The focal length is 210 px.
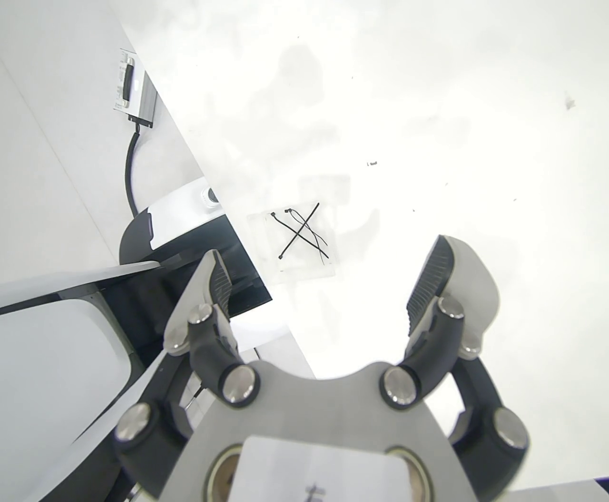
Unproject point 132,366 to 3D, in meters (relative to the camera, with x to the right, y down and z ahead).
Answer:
(-0.461, 0.320, 0.515)

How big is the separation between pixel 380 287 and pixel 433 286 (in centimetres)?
20.9

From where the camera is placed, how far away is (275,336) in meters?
0.717

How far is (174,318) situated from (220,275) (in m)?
0.026

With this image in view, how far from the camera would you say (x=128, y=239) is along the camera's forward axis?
2.336ft

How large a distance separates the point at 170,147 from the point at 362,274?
113.4cm

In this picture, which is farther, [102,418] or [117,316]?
[117,316]

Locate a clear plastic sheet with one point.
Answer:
(311, 271)

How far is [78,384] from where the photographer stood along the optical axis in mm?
243

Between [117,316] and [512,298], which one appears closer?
[512,298]

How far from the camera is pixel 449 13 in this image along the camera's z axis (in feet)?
0.734

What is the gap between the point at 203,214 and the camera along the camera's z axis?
24.99 inches

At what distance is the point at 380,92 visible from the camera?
0.247 metres

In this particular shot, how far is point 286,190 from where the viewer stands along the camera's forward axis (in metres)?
0.283

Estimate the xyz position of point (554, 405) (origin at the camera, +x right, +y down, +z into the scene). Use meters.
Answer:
(0.307, 0.226, 0.278)

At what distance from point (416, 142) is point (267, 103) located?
190mm

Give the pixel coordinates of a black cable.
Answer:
(129,169)

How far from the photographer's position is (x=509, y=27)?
21.7cm

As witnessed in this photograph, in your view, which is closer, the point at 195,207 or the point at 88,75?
the point at 195,207
